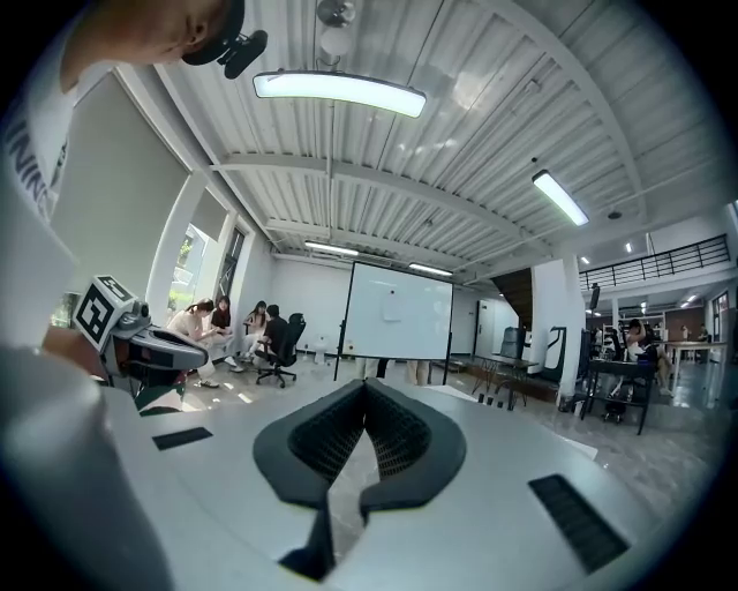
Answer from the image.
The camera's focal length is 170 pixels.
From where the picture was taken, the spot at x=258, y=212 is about 2.771 m away.
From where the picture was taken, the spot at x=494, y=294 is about 5.154 m away.
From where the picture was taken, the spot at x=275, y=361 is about 2.316 m away.
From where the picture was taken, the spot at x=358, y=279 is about 1.661 m away.
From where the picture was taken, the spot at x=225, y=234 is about 2.326 m away.
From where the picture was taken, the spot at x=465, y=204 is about 2.040 m away.
